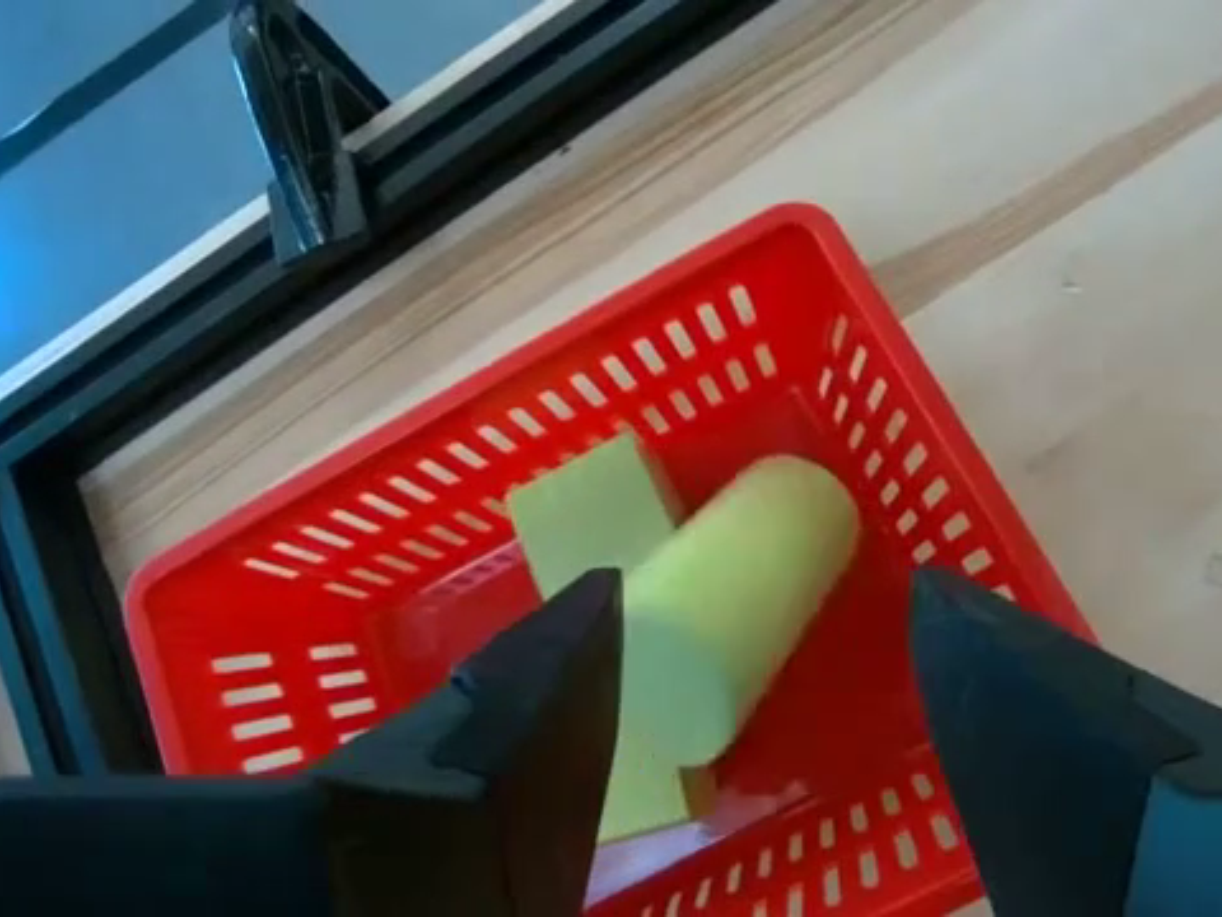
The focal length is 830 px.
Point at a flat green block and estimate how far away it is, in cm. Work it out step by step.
Pixel: (581, 510)
Endpoints: (523, 545), (661, 484)
Span in pixels = √((661 - 523)² + (545 - 484)²) = 151 px
True span ≈ 3.1 cm
Distance = focal length · true span / span in pixels = 830 · 3.1 / 151 = 17.0 cm
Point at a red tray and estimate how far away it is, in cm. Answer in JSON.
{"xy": [339, 551], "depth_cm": 18.0}
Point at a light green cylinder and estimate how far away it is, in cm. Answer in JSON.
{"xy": [734, 599], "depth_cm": 14.7}
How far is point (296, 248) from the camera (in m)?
0.206
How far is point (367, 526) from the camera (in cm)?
17.6
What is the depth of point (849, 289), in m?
0.142
